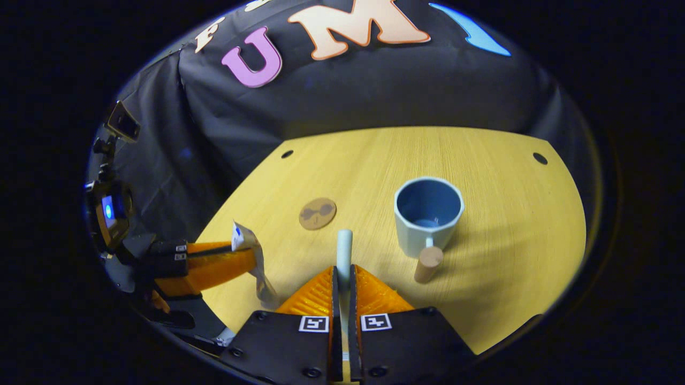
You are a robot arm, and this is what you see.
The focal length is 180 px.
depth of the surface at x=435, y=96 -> roughly 0.366 m
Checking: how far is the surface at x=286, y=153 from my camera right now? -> roughly 0.642 m
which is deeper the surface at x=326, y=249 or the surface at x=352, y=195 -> the surface at x=352, y=195
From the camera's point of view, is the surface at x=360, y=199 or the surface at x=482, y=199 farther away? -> the surface at x=360, y=199
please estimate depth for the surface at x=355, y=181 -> roughly 0.391 m
